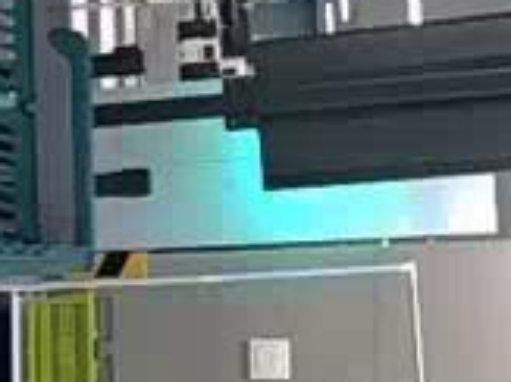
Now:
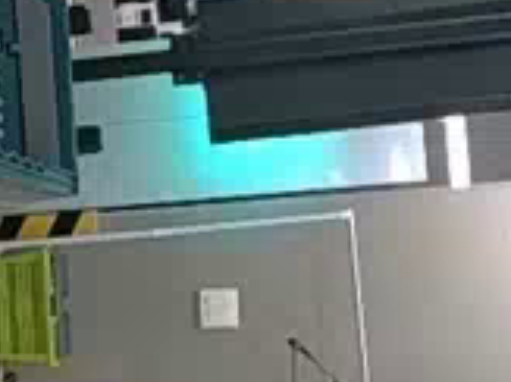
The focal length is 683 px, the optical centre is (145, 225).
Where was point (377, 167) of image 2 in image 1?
[443, 217]
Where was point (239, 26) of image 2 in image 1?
[298, 70]
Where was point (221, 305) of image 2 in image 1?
[271, 355]
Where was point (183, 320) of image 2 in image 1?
[232, 370]
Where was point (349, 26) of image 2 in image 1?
[414, 72]
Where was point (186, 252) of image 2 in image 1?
[237, 298]
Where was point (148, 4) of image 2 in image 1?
[212, 40]
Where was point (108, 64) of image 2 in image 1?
[153, 107]
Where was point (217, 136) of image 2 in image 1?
[270, 183]
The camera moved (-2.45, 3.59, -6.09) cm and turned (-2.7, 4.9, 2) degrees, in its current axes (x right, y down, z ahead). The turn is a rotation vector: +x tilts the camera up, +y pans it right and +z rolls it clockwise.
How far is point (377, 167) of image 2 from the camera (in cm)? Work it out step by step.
Match in image 1: (443, 217)
Lens distortion: small
With the camera's turn undone = (443, 217) rotated by (2.7, -4.9, -2) degrees = (375, 176)
Shift in y = 176 - 167 = 9 px, too small to triangulate
Depth ≈ 219.1 cm
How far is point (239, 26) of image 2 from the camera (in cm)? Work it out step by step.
Match in image 1: (298, 70)
Lens distortion: small
With the camera's turn undone = (298, 70) rotated by (2.7, -4.9, -2) degrees = (233, 34)
Shift in y = 34 - 26 = 8 px, too small to triangulate
Depth ≈ 150.6 cm
